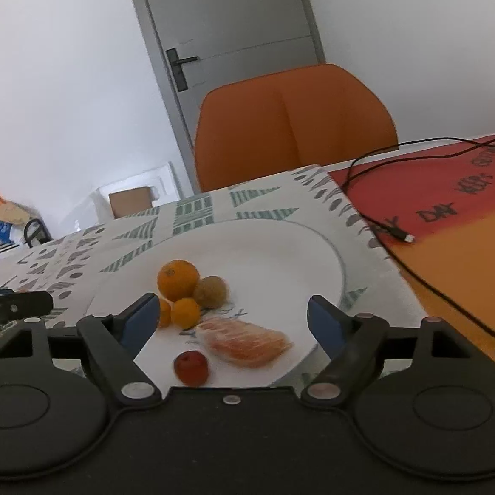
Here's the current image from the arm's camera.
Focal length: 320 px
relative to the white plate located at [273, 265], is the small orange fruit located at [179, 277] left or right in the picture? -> left
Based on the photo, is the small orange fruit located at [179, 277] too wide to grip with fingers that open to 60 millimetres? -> No
